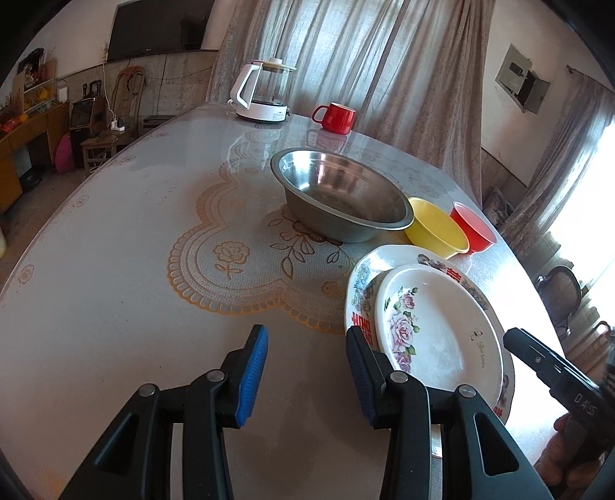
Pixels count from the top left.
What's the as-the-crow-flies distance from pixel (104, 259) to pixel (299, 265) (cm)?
roughly 18.7 centimetres
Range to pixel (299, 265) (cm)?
It's roughly 21.9 centimetres from the lens.
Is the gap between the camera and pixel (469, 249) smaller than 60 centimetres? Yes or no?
yes
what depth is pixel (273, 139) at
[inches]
Its depth is about 17.2 inches.
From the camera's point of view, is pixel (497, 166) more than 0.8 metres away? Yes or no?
yes
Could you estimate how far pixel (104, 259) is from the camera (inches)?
6.1 inches or so.
